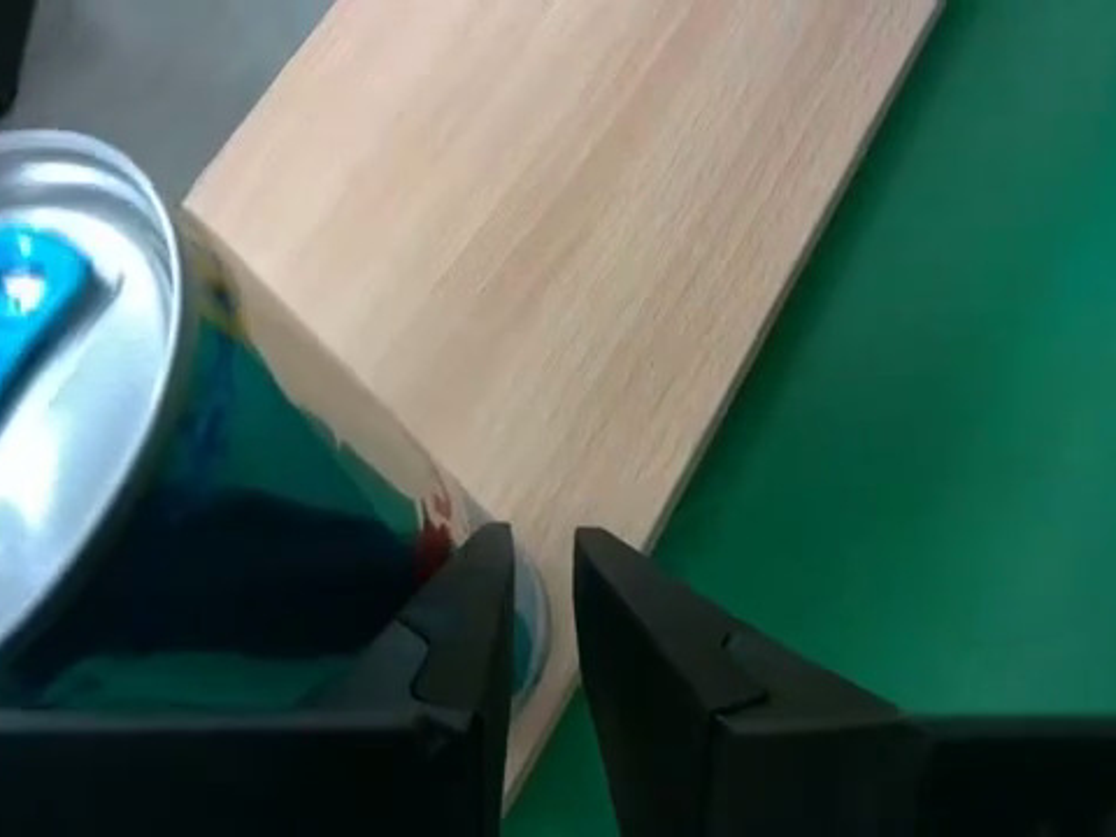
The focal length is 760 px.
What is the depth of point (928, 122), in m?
0.240
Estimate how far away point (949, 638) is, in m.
0.185
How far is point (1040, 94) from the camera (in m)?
0.232
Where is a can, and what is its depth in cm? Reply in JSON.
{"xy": [45, 487], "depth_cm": 5.7}
